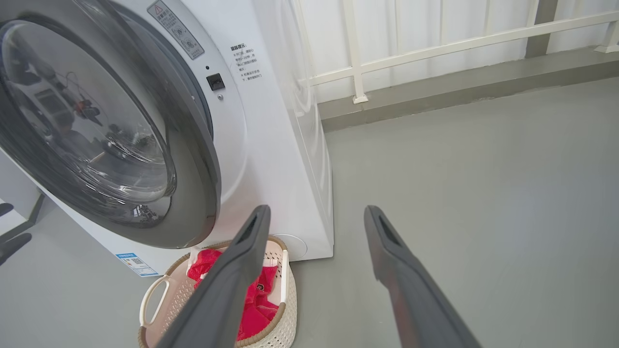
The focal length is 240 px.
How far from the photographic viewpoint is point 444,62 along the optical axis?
1224 mm

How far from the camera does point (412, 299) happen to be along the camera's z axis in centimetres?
6.8

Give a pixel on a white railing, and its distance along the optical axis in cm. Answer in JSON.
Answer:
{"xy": [434, 49], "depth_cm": 112.7}

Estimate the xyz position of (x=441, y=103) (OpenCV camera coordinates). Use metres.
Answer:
(0.622, -0.409, 1.106)

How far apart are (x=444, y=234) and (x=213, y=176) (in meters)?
0.556

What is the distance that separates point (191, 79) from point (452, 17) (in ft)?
4.230

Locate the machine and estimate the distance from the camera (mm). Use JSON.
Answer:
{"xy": [271, 144], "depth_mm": 408}

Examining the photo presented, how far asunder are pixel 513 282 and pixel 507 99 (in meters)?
0.939

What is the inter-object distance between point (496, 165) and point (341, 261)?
575 millimetres

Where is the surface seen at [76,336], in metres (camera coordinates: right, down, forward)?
(-0.659, 0.415, 0.637)

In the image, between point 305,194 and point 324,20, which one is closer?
point 305,194

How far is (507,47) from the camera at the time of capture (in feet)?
3.749

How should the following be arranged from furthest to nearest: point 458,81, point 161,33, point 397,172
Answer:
point 458,81, point 397,172, point 161,33

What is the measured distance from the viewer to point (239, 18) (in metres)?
0.301

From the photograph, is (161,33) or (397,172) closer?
(161,33)

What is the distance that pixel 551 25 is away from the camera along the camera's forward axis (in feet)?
3.282

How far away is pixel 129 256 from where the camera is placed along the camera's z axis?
653 millimetres

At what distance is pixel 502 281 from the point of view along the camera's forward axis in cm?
47.0

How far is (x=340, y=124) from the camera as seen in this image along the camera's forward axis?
1210 mm
